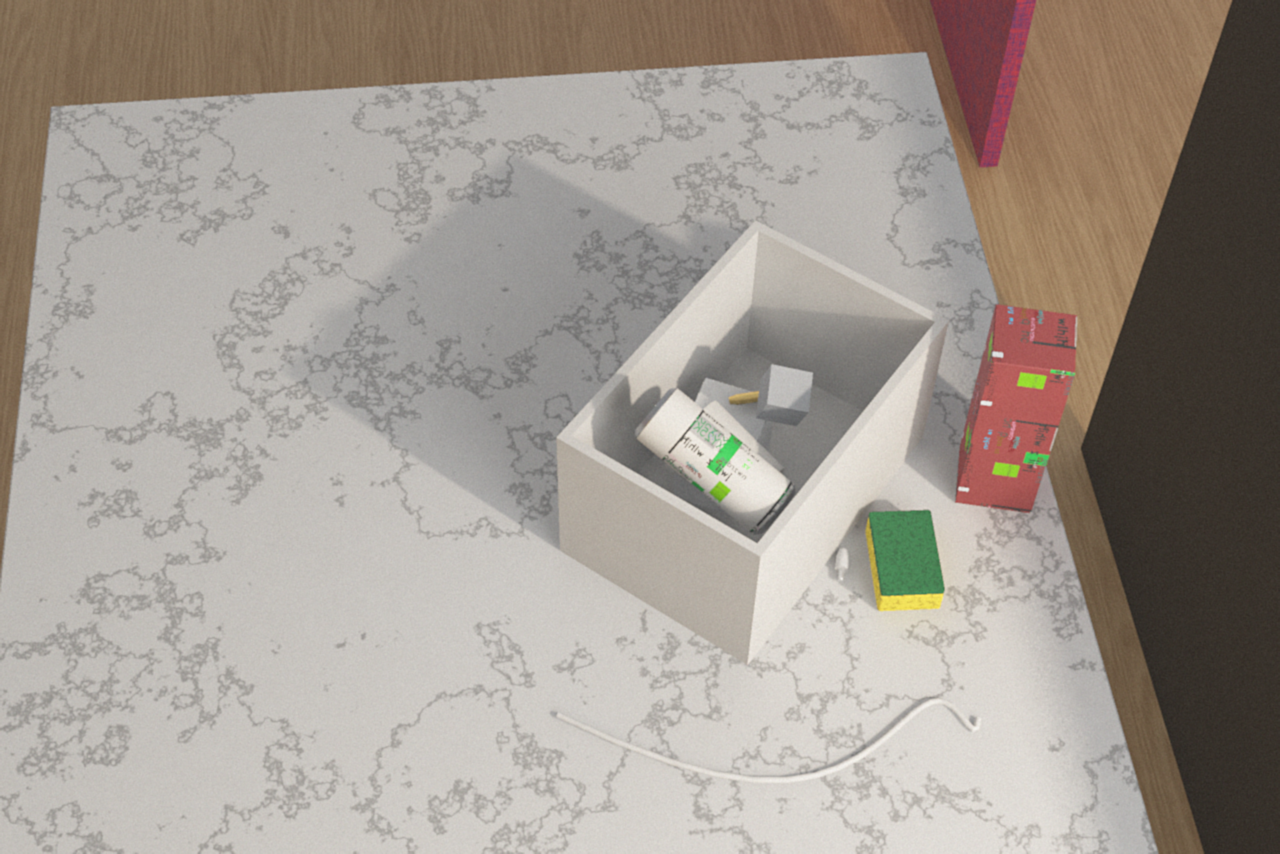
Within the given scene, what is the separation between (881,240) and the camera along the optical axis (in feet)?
6.38

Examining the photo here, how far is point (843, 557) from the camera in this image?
1.70m

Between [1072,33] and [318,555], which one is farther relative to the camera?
[1072,33]

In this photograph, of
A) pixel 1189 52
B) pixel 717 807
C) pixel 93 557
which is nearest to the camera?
pixel 717 807

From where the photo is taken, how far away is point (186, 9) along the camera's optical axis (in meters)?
3.32

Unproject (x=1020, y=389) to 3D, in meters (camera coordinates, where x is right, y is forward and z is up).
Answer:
(0.319, 1.609, 0.031)

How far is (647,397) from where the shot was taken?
66.39 inches

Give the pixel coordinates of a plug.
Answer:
(842, 563)

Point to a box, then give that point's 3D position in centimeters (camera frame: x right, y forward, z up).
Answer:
(1016, 407), at (32.0, 162.8, 1.7)

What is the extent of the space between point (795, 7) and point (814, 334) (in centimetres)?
171.1

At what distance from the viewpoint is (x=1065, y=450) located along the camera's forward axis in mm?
2784

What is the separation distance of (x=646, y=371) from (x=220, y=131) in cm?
63.8

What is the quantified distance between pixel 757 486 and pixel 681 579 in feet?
0.39

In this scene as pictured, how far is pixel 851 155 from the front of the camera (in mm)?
2017

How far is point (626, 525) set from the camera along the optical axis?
1607 mm

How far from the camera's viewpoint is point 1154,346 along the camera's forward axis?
8.027 ft

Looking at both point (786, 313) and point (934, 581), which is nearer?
point (934, 581)

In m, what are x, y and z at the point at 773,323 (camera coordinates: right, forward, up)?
(0.125, 1.800, 0.097)

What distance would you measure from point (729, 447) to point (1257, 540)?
0.88 meters
